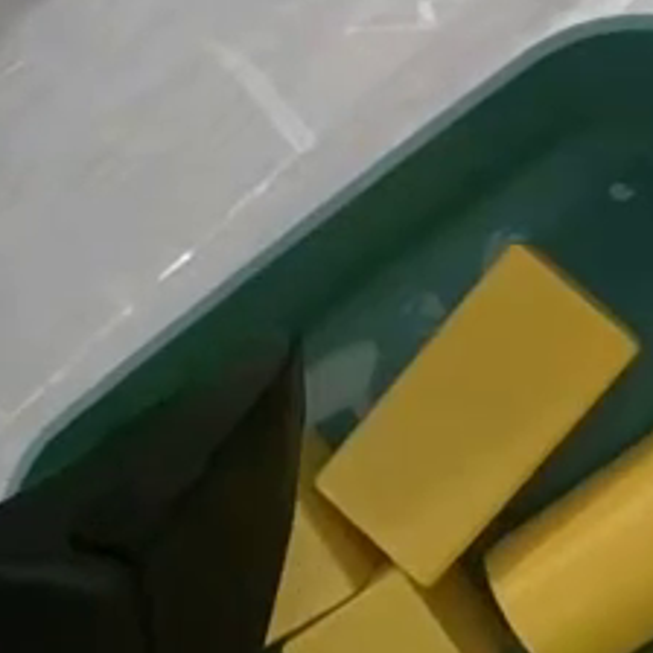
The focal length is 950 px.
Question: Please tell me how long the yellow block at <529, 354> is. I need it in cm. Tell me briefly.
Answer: I'd say 6.1 centimetres.

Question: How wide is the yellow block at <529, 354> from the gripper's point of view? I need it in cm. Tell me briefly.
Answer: 2.9 centimetres

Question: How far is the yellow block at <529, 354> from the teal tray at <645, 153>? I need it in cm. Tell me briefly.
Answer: Around 5.3 centimetres, point to point.

